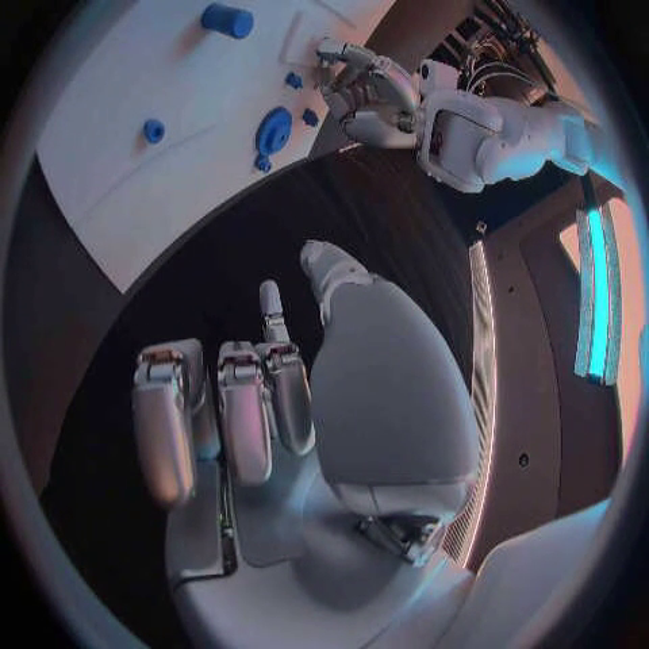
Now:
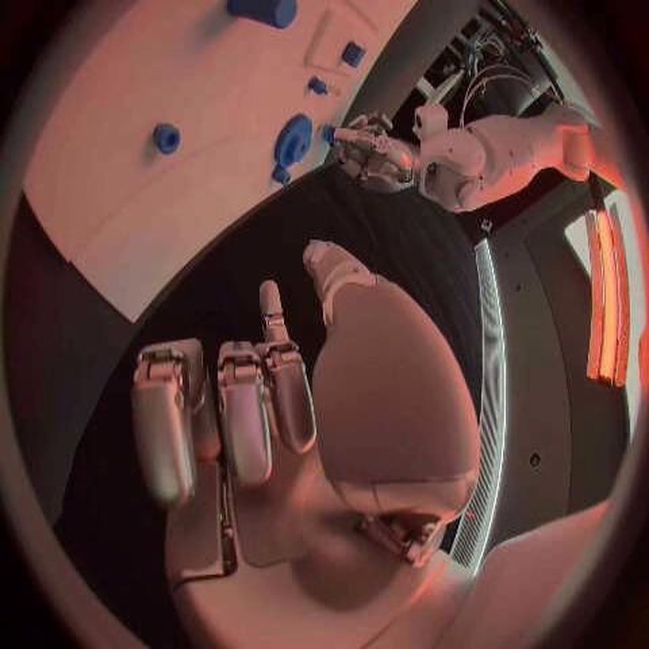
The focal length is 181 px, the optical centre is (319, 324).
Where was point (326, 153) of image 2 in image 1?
[310, 146]
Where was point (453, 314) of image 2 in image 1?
[444, 313]
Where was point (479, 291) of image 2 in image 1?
[472, 292]
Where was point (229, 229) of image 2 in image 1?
[214, 212]
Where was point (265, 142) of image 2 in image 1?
[246, 133]
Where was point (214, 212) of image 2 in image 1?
[199, 196]
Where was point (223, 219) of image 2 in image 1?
[208, 203]
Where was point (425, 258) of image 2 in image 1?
[417, 256]
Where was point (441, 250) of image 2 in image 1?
[434, 250]
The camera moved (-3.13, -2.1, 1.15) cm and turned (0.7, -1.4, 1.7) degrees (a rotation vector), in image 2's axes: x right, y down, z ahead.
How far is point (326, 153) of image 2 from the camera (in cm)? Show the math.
Same point in image 1: (310, 146)
Lens distortion: too large to triangulate
Estimated depth ≈ 30.5 cm
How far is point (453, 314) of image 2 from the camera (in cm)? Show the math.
Same point in image 1: (444, 313)
Lens distortion: too large to triangulate
Estimated depth ≈ 107.8 cm
